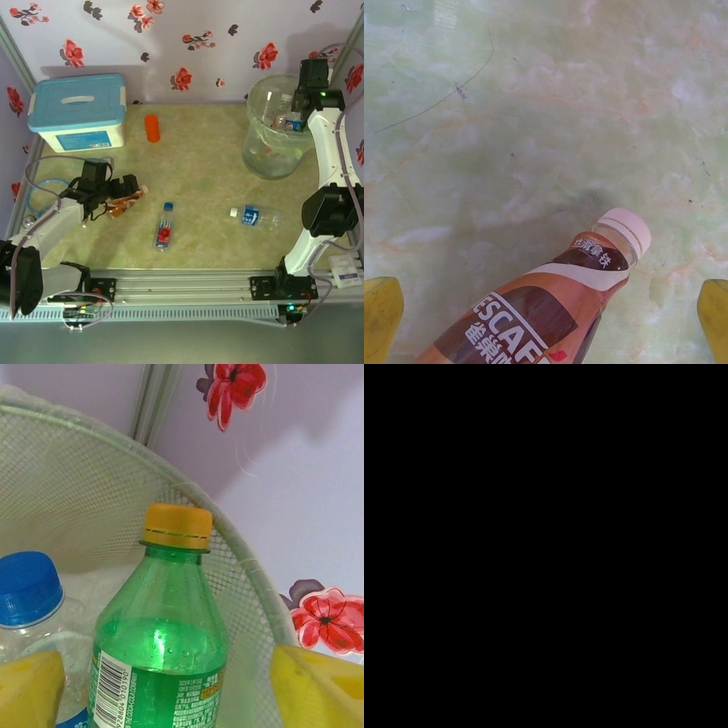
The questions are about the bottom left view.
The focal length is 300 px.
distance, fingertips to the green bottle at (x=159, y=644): 2.2 cm.
